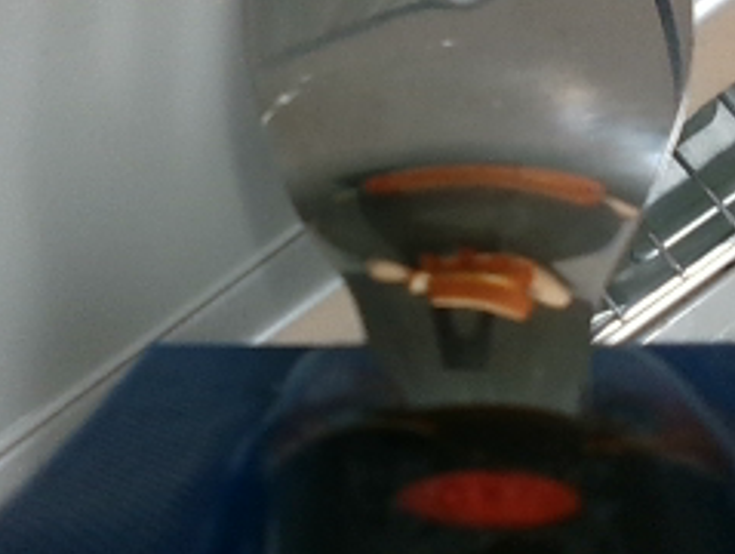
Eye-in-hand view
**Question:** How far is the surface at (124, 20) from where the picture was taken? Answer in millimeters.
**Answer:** 133

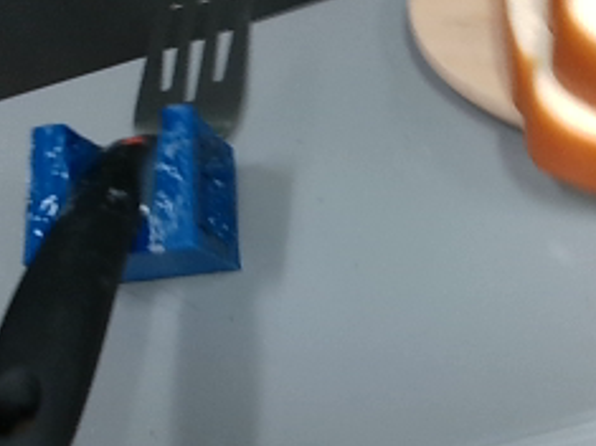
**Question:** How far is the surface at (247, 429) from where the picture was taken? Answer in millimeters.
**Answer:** 217

